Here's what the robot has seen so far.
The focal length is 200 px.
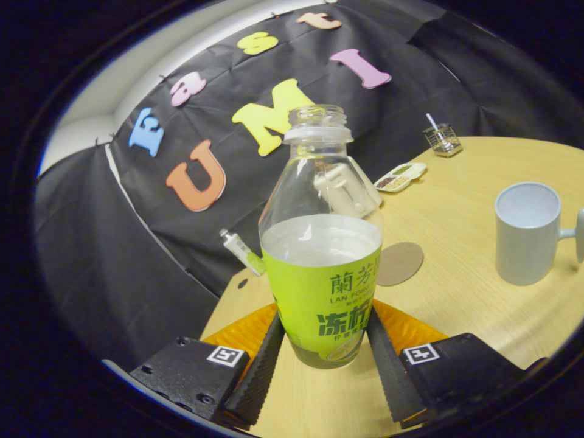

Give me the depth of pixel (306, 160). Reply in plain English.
The estimated depth of pixel (306, 160) from the camera is 3.3 inches.
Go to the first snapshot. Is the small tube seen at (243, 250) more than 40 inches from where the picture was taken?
No.
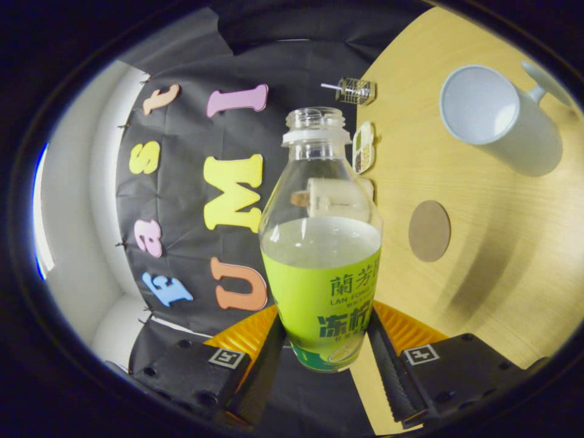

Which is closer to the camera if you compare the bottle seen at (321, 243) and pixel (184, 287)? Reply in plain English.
For the bottle seen at (321, 243) versus pixel (184, 287), closer to the camera is the bottle seen at (321, 243).
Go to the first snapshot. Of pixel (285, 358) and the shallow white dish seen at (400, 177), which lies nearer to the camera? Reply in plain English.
For pixel (285, 358) versus the shallow white dish seen at (400, 177), closer to the camera is pixel (285, 358).
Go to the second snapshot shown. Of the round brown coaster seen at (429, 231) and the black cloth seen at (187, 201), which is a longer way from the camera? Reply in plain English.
As for the round brown coaster seen at (429, 231) and the black cloth seen at (187, 201), the farther away is the black cloth.
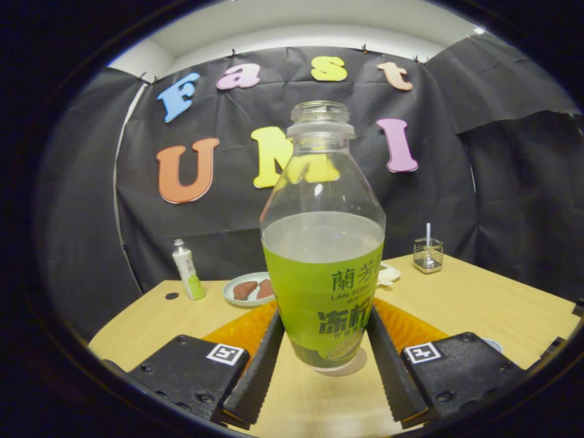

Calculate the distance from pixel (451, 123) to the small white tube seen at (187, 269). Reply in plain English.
Measured in 3D, the distance from pixel (451, 123) to the small white tube seen at (187, 269) is 54.5 inches.
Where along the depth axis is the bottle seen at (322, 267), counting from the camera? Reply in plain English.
The depth of the bottle seen at (322, 267) is 2.8 inches.
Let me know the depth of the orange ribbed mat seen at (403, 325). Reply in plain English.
The z-distance from the camera to the orange ribbed mat seen at (403, 325) is 3.2 inches.
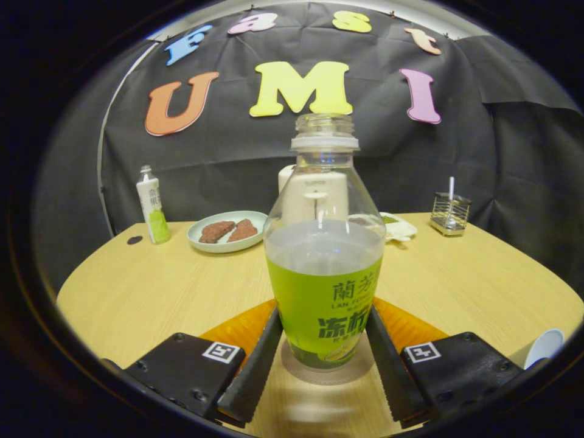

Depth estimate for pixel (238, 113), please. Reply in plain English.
The distance from the camera to pixel (238, 113) is 20.0 inches.
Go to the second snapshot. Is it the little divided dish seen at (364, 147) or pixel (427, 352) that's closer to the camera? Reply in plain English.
Comparing the little divided dish seen at (364, 147) and pixel (427, 352), the smaller distance from the camera belongs to pixel (427, 352).
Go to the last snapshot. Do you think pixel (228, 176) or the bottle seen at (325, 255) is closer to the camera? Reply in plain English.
Of pixel (228, 176) and the bottle seen at (325, 255), the shallower in depth is the bottle seen at (325, 255).
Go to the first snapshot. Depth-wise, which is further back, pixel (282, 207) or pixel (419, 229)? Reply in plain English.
Of pixel (282, 207) and pixel (419, 229), the camera is farther from pixel (419, 229).
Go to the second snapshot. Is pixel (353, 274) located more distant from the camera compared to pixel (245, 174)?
No.
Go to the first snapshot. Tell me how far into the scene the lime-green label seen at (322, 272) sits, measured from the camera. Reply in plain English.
The range from the camera to the lime-green label seen at (322, 272) is 2.9 inches.
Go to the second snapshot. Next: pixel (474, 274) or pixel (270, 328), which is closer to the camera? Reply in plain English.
In the comparison between pixel (474, 274) and pixel (270, 328), the closer to the camera is pixel (270, 328).
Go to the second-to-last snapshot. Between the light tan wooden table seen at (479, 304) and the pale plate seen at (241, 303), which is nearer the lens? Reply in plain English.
The nearer to the camera, of the pale plate seen at (241, 303) and the light tan wooden table seen at (479, 304), is the light tan wooden table.
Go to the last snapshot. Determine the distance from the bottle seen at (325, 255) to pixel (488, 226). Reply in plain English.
The Euclidean distance from the bottle seen at (325, 255) to pixel (488, 226) measures 41.3 inches.
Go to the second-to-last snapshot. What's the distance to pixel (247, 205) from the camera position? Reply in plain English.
Along the camera's viewing axis, pixel (247, 205) is 27.5 inches out.
